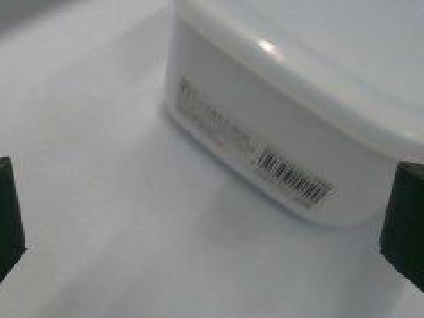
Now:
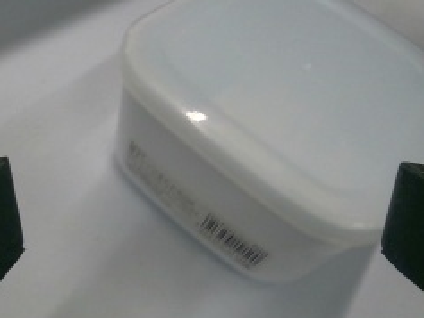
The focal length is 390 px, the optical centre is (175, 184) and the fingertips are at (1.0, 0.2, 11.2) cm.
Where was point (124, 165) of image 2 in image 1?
[173, 109]
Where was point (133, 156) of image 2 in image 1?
[184, 96]
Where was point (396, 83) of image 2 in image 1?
out of view
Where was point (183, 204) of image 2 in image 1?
[238, 141]
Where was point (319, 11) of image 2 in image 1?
out of view
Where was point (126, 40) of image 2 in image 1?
out of view
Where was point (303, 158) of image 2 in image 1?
[375, 76]
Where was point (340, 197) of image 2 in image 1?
[418, 112]
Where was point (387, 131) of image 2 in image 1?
out of view
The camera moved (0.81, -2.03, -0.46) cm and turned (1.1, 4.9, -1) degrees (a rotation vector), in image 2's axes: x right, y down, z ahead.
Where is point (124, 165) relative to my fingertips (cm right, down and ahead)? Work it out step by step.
Same point in image 1: (173, 109)
Lens distortion: small
Without the rotation = (173, 109) rotated by (-1.1, -4.9, 1) degrees = (141, 116)
Shift in y = 116 - 165 = -49 px
Pixels from centre = 116 - 184 = -68 px
Depth = (focal length * move down - pixels from centre * move ahead) / shift = (390 * (-2.03) - (-68) * (-0.46)) / (-49) = (-791.7 - 31.28) / (-49) = -822.98 / (-49) = 16.8 cm
Right of the camera = (x - centre x) * depth / focal length = (124 - 175) * 16.8 / 390 = -2.2 cm
Down from the camera = (y - centre y) * depth / focal length = (165 - 184) * 16.8 / 390 = -0.8 cm
From the fingertips = (right, down, depth) - fingertips = (-2.2, -0.8, 16.8) - (1.0, 0.2, 11.2) = (-3.2, -1.0, 5.6) cm
If I closed now, would that point be between the fingertips? no
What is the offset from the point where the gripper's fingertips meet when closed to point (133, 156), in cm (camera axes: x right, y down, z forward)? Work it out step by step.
Same point in image 1: (184, 96)
Lens distortion: small
Without the rotation = (184, 96) rotated by (-1.1, -4.9, 1) degrees = (152, 104)
Shift in y = 104 - 156 = -52 px
Pixels from centre = 104 - 184 = -80 px
Depth = (focal length * move down - pixels from centre * move ahead) / shift = (390 * (-2.03) - (-80) * (-0.46)) / (-52) = (-791.7 - 36.8) / (-52) = -828.5 / (-52) = 15.9 cm
Right of the camera = (x - centre x) * depth / focal length = (133 - 175) * 15.9 / 390 = -1.7 cm
Down from the camera = (y - centre y) * depth / focal length = (156 - 184) * 15.9 / 390 = -1.1 cm
From the fingertips = (right, down, depth) - fingertips = (-1.7, -1.1, 15.9) - (1.0, 0.2, 11.2) = (-2.7, -1.3, 4.7) cm
If I closed now, would that point be between the fingertips? no
